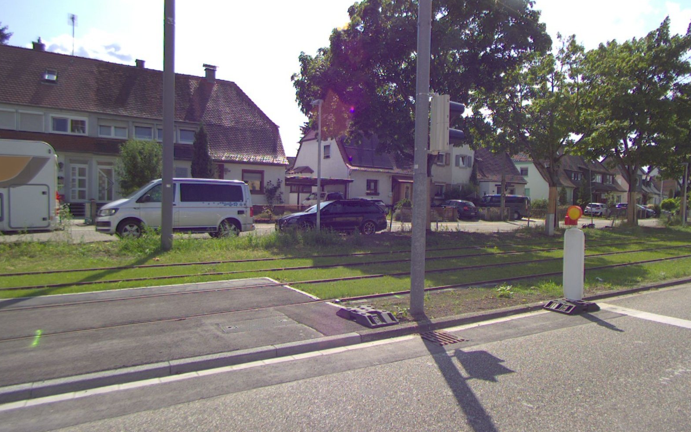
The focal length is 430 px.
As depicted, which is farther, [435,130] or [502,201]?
[502,201]

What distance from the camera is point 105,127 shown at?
25.1 metres

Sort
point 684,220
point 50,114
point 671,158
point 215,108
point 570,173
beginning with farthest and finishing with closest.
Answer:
1. point 570,173
2. point 671,158
3. point 684,220
4. point 215,108
5. point 50,114

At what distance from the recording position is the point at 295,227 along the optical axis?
44.1 feet

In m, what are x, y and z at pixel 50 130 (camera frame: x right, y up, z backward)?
(-16.04, 4.44, -23.41)

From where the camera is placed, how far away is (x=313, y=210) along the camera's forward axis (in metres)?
14.8

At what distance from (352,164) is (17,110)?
20.5 metres

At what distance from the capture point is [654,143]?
3127cm

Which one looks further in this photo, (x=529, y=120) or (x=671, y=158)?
(x=671, y=158)

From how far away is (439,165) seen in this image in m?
38.6

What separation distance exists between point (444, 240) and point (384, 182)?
1940 centimetres

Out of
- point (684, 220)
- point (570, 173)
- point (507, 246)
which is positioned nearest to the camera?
point (507, 246)

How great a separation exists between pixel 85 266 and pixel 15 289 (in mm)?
2134

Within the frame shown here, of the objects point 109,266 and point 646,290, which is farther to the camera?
point 109,266

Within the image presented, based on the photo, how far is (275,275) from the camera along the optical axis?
846cm

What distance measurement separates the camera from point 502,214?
112 feet

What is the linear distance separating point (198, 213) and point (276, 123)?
18.6m

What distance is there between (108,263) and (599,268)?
11444 millimetres

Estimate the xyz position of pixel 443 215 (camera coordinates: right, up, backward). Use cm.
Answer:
(721, 5, -3147)

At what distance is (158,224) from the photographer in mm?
11168

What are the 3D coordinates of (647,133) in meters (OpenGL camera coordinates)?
(20.71, 5.46, -29.24)

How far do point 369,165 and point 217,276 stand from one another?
26.3 meters

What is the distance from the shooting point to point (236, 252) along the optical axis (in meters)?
11.2
